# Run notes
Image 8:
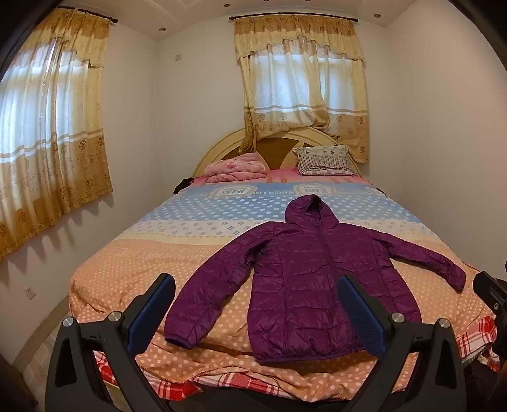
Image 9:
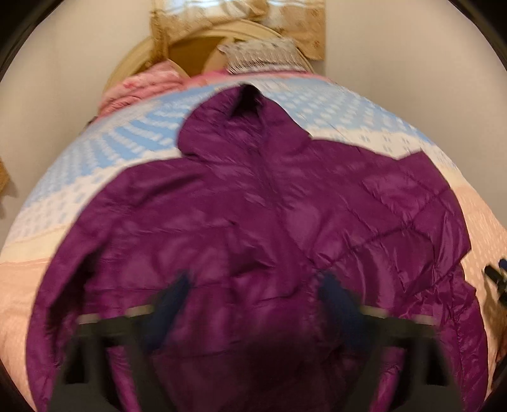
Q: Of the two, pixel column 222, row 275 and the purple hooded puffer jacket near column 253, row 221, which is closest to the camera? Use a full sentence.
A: The nearer to the camera, of pixel column 222, row 275 and the purple hooded puffer jacket near column 253, row 221, is pixel column 222, row 275.
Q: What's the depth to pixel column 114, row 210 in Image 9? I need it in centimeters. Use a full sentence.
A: The camera sees pixel column 114, row 210 in Image 9 at a depth of 18.9 cm.
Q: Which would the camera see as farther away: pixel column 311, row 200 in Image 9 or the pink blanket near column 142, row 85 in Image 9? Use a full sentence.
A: Of pixel column 311, row 200 in Image 9 and the pink blanket near column 142, row 85 in Image 9, the one farther from the camera is the pink blanket near column 142, row 85 in Image 9.
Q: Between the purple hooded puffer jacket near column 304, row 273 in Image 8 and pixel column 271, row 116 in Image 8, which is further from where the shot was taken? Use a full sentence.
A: Of pixel column 271, row 116 in Image 8 and the purple hooded puffer jacket near column 304, row 273 in Image 8, the camera is farther from pixel column 271, row 116 in Image 8.
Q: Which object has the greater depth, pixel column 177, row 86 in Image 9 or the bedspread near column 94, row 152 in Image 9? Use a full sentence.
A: Comparing how far pixel column 177, row 86 in Image 9 and the bedspread near column 94, row 152 in Image 9 are from the camera, the farther is pixel column 177, row 86 in Image 9.
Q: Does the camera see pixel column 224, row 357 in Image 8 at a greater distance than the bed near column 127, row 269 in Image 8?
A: no
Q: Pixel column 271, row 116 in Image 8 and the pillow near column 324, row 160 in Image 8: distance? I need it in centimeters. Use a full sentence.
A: The straight-line distance between pixel column 271, row 116 in Image 8 and the pillow near column 324, row 160 in Image 8 is 71.4 cm.
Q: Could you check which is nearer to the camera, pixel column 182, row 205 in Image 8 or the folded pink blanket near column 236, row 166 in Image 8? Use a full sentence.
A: Of the two, pixel column 182, row 205 in Image 8 and the folded pink blanket near column 236, row 166 in Image 8, the one nearest the camera is pixel column 182, row 205 in Image 8.
